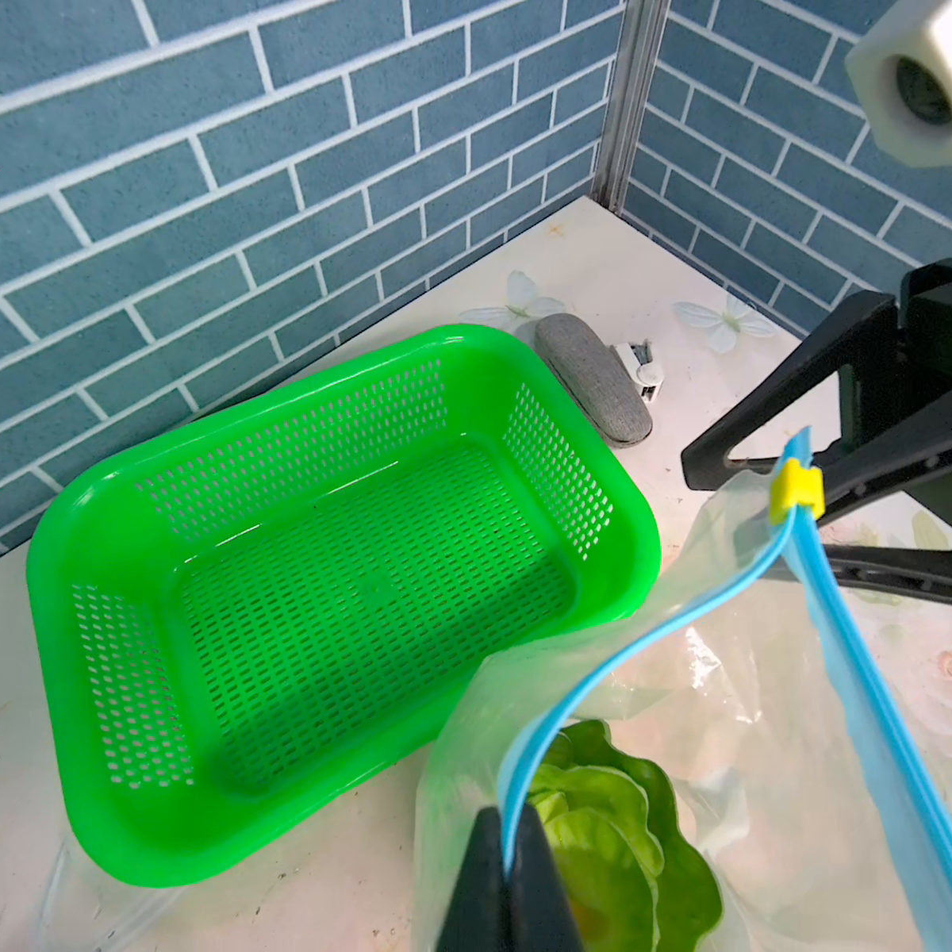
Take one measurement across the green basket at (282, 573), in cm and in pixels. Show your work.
True size ≈ 25.8 cm
Opposite edges: (203, 419), (412, 750)
Apparent size = √((412 - 203)² + (750 - 419)²) = 391 px
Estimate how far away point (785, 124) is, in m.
0.540
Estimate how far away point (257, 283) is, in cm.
45.3
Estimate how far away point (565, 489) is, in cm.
42.4
